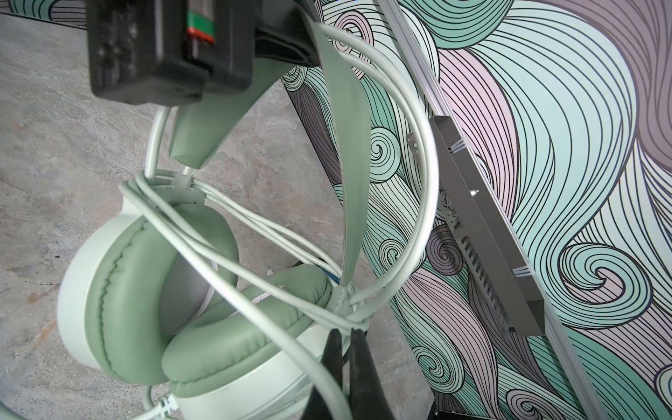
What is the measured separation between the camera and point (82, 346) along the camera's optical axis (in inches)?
5.12

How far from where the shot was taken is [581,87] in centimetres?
40.5

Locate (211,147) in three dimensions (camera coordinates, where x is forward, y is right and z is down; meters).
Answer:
(0.164, -0.093, -0.038)

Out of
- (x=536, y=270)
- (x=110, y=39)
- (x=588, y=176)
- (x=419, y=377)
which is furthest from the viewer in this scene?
(x=419, y=377)

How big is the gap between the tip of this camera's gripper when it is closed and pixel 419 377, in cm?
79.0

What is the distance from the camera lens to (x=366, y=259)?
74.8 cm

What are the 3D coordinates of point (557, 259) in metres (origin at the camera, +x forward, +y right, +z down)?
(0.479, 0.430, 0.100)

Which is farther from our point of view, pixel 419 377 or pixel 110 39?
pixel 419 377

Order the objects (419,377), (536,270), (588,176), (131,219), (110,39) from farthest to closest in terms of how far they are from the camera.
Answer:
(419,377) > (536,270) > (588,176) > (131,219) > (110,39)

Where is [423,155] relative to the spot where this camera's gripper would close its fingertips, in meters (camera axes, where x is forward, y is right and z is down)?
(0.032, 0.043, -0.076)

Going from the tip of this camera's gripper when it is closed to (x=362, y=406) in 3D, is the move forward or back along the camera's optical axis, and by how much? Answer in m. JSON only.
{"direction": "back", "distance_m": 0.033}

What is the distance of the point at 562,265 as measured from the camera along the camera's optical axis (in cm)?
47.7

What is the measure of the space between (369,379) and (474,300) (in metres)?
0.65

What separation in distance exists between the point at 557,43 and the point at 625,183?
0.828 feet

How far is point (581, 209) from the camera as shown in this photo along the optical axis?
0.44 meters

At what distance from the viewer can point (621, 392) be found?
462 mm

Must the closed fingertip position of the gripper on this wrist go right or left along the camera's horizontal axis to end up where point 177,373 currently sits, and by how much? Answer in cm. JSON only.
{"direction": "left", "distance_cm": 9.8}

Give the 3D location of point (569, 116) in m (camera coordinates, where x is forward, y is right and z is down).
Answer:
(0.422, 0.400, -0.152)

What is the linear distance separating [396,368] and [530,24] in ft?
2.61

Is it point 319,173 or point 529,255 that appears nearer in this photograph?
point 529,255

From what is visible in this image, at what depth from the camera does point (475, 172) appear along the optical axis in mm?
499

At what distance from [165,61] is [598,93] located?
0.59 meters

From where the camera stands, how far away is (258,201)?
570mm

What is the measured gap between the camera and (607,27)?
0.37 m

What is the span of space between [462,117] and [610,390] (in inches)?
23.60

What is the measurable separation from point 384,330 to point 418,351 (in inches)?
6.18

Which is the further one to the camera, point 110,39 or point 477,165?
point 477,165
